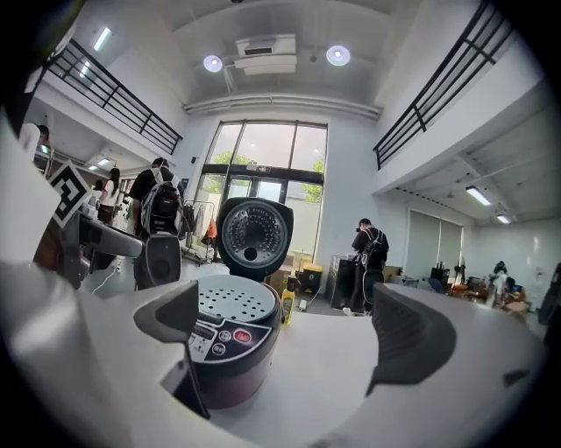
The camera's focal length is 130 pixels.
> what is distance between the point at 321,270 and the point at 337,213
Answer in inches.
They're about 52.2in apart.
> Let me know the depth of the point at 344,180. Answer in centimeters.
About 289.6cm.
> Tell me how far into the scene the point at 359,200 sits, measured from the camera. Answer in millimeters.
2793mm.
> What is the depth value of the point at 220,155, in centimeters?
Maybe 360.3cm.
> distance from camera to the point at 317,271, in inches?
Close to 94.5in.
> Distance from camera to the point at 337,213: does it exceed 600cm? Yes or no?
No
